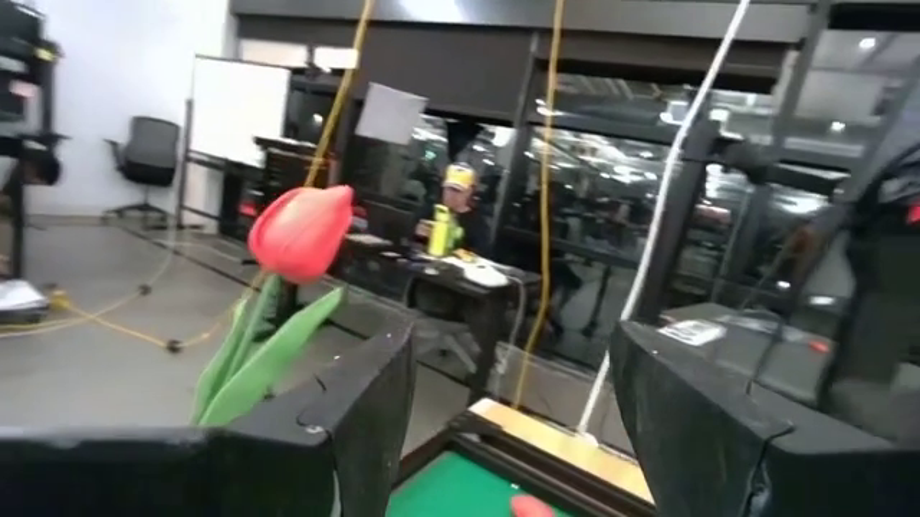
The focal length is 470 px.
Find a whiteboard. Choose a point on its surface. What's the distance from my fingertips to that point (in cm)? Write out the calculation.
Where the fingertips would meet: pixel (507, 344), depth ~ 11.0 cm
Whiteboard: pixel (236, 115), depth ~ 361.0 cm
Ahead = object depth - fingertip depth = 361.0 - 11.0 = 350.0 cm
Right of the fingertips ~ -178.7 cm
Down from the fingertips ~ -117.2 cm
Distance = sqrt(ahead**2 + right**2 + down**2) = sqrt(350.0**2 + (-178.7)**2 + (-117.2)**2) = 410.1 cm
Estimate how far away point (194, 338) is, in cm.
250.8
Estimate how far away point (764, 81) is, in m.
2.667
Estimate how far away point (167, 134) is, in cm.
407.3
